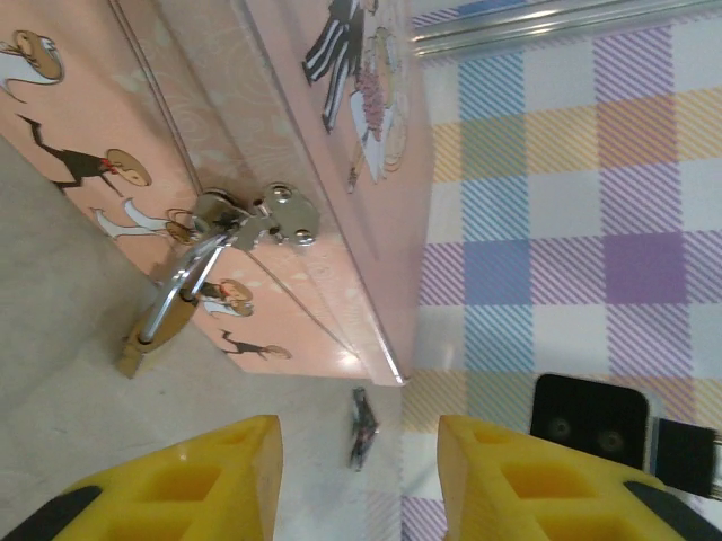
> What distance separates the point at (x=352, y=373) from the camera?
around 20.0 cm
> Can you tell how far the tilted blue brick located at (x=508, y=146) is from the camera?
This image doesn't seem to have a tilted blue brick in it.
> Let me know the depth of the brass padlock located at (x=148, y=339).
around 13.8 cm
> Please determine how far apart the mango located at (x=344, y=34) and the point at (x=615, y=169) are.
I don't see any mango in this image.
